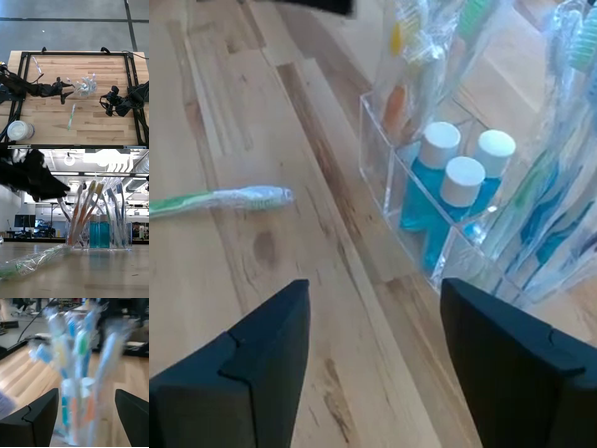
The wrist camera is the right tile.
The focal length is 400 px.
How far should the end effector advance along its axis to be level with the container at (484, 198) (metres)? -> 0.137 m or so.
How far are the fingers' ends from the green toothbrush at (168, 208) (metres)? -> 0.261 m, roughly.
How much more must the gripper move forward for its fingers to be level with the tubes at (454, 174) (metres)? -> The tubes at (454, 174) is 0.125 m ahead.
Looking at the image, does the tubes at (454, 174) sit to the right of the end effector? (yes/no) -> yes
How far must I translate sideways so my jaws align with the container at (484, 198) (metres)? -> Maybe 0.074 m right.
